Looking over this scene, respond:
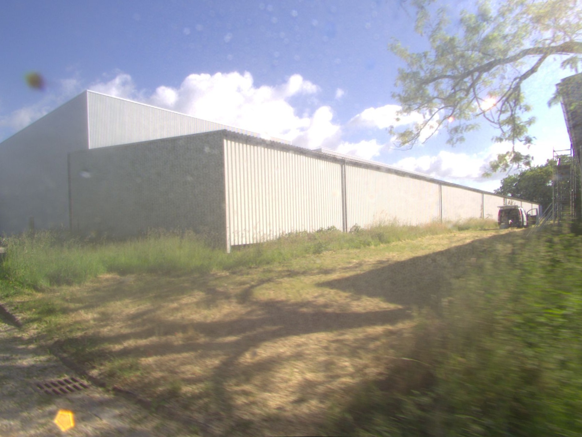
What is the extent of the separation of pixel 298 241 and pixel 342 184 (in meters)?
5.74

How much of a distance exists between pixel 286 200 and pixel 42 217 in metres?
44.0

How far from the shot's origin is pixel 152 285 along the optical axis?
7970 millimetres

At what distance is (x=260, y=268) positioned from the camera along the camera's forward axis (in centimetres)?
962

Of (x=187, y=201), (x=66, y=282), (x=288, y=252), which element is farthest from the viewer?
(x=187, y=201)

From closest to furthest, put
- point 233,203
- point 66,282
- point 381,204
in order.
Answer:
point 66,282
point 233,203
point 381,204

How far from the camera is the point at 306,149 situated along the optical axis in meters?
15.9

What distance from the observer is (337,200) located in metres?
17.8

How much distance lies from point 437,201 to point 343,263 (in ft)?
70.6

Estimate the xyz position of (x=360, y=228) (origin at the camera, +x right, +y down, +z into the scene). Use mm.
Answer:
(3811, 535, 19412)

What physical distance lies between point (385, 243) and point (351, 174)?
13.5 feet

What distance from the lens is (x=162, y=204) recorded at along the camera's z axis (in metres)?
15.2

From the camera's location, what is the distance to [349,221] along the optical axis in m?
18.6

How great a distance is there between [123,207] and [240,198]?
7.67m

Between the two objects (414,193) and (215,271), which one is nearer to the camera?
(215,271)

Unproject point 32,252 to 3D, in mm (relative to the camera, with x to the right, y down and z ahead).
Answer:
(-7313, 915, 10424)

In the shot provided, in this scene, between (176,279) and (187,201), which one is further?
(187,201)

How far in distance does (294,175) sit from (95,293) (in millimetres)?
9321

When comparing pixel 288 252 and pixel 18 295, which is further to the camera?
pixel 288 252

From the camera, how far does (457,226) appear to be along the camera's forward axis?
2646 centimetres

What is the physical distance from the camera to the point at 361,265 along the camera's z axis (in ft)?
33.7

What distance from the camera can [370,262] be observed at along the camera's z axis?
10696 mm

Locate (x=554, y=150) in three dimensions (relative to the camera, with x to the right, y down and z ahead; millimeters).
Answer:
(13781, -3404, 18152)
